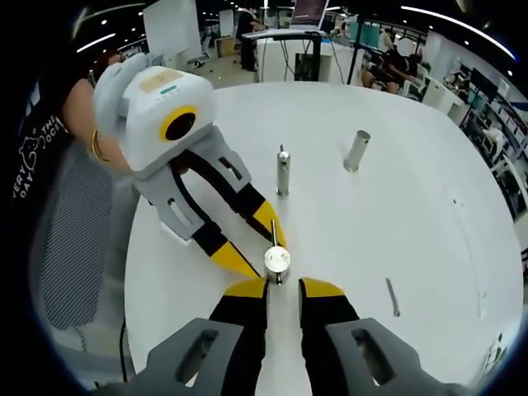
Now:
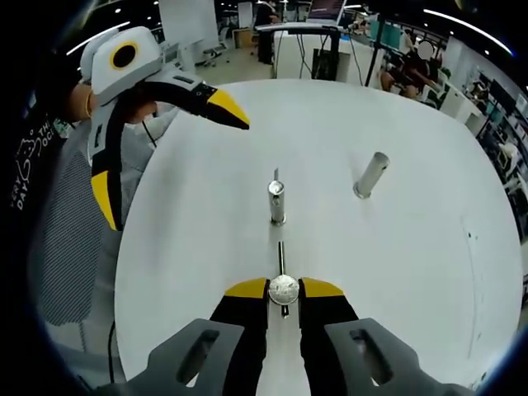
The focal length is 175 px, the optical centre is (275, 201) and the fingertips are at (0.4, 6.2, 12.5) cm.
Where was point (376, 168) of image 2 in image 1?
[360, 143]
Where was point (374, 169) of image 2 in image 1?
[359, 144]
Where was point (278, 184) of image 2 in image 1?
[285, 153]
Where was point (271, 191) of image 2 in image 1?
[281, 159]
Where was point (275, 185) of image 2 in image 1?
[283, 153]
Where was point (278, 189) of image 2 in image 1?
[286, 156]
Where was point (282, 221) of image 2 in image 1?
[287, 191]
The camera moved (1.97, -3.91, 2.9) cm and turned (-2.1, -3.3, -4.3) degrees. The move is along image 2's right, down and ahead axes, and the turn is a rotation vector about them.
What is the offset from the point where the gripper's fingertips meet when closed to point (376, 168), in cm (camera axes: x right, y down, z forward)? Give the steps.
In image 1: (360, 143)
Lens distortion: too large to triangulate
Estimated depth ≈ 16.4 cm
Right of the camera ≈ 10.9 cm
Down from the camera ≈ -3.5 cm
From the fingertips = (right, down, depth) − fingertips = (10.9, -3.5, 16.4) − (0.4, 6.2, 12.5) = (10.5, -9.7, 3.9) cm
Between the fingers? no
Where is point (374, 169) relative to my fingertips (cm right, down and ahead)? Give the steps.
In image 1: (359, 144)
Lens distortion: too large to triangulate
Estimated depth ≈ 16.6 cm
Right of the camera ≈ 10.8 cm
Down from the camera ≈ -3.5 cm
From the fingertips = (right, down, depth) − fingertips = (10.8, -3.5, 16.6) − (0.4, 6.2, 12.5) = (10.4, -9.7, 4.1) cm
Between the fingers? no
